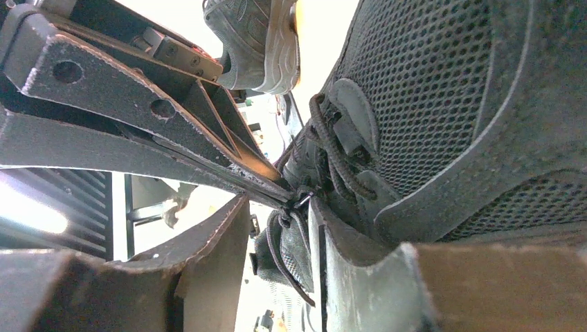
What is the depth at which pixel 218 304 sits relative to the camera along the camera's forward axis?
0.09 metres

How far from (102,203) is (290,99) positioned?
4.41 metres

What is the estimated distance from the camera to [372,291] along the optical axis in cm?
4.8

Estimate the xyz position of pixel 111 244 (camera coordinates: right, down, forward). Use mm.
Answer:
(-2356, 1057, 3883)

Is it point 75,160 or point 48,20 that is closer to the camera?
point 48,20

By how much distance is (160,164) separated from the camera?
130 mm

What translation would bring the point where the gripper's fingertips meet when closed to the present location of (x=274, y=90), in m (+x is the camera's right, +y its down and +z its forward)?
(-0.018, -0.125, 0.284)

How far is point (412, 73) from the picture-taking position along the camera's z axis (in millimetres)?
68

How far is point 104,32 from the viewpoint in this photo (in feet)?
0.41

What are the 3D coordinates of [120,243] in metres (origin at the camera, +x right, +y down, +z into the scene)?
(-2.259, 1.058, 3.923)

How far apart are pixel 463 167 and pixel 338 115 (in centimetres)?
4.6

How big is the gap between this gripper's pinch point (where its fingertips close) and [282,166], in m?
0.03

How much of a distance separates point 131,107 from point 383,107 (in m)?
0.09

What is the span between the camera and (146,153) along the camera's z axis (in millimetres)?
125

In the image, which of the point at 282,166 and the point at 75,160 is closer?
the point at 75,160

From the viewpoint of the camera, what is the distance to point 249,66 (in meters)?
0.39

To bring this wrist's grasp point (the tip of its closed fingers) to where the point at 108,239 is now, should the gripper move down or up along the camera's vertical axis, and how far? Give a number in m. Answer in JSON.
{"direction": "down", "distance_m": 0.967}

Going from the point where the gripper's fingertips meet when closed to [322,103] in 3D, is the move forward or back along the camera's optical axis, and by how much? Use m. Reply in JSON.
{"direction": "back", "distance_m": 0.036}

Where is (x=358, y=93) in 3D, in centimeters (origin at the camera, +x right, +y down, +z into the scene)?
(2.0, -2.0, 8.6)

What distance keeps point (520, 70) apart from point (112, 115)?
12.0 centimetres

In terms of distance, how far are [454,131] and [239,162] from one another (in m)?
0.10

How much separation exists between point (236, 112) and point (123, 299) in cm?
14.1

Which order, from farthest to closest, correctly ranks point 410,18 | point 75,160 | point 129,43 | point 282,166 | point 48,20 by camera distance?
1. point 282,166
2. point 129,43
3. point 75,160
4. point 48,20
5. point 410,18

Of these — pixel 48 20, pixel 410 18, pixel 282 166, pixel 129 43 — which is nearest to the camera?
pixel 410 18

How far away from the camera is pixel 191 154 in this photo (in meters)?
0.13

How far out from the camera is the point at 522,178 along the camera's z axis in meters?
0.06

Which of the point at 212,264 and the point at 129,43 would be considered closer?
the point at 212,264
